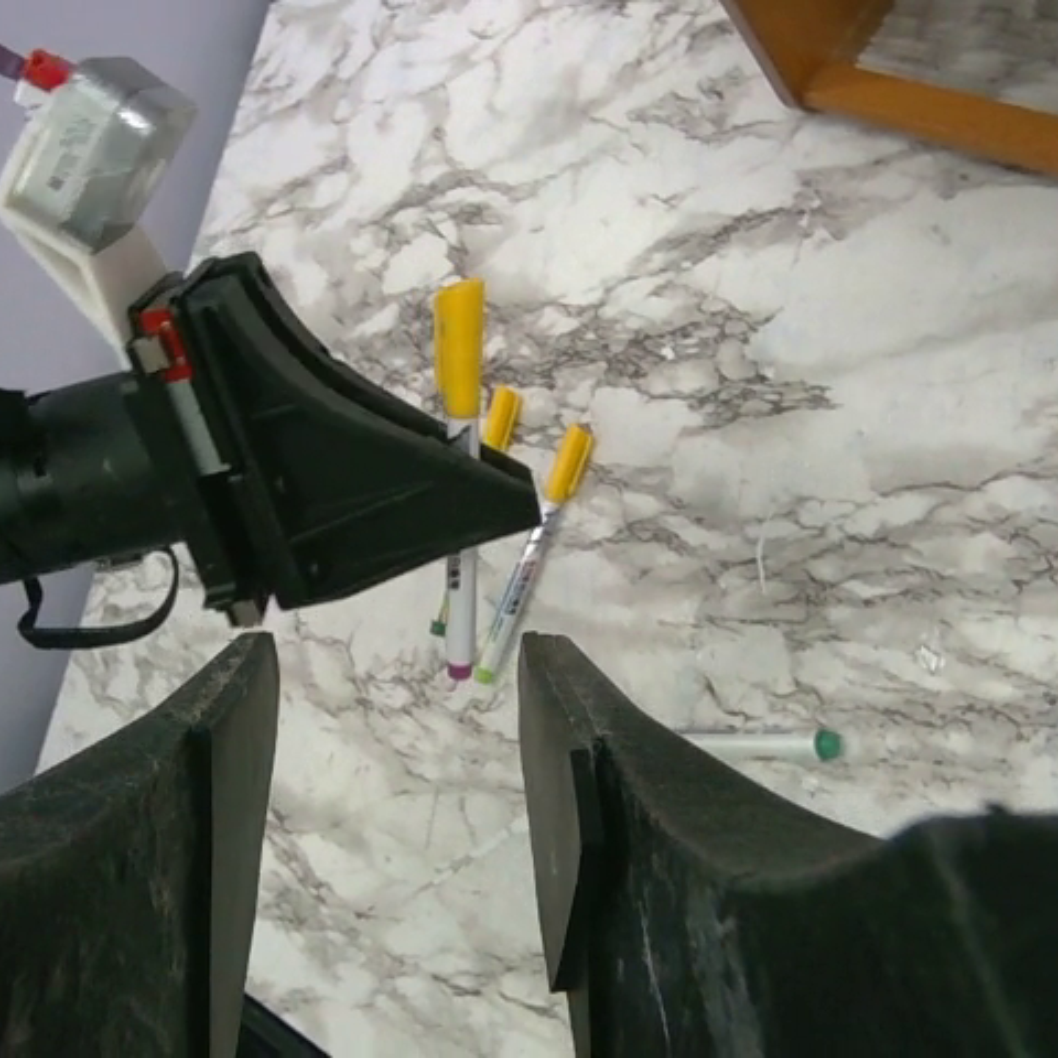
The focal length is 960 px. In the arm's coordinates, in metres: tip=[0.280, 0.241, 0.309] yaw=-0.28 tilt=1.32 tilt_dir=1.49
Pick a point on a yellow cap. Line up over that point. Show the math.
Yellow cap: at (578, 441)
Where the gripper would land: (905, 796)
Gap right in the picture ≈ -0.122 m
Gap up in the picture ≈ 0.185 m
Picture right, in the arm's axes = (cos(yaw), sin(yaw)) = (cos(-0.28), sin(-0.28)) = (0.961, -0.276)
Picture up, in the arm's axes = (-sin(yaw), cos(yaw)) = (0.276, 0.961)
Move = gap right * picture right + gap up * picture up = -0.122 * (0.961, -0.276) + 0.185 * (0.276, 0.961) = (-0.066, 0.211) m
Target = tip + move = (0.280, 0.241) + (-0.066, 0.211) = (0.214, 0.452) m
Distance to move = sqrt((-0.066)^2 + 0.211^2) = 0.221 m
Lined up before the move (within 0.02 m)? 0.221 >= 0.02, so no
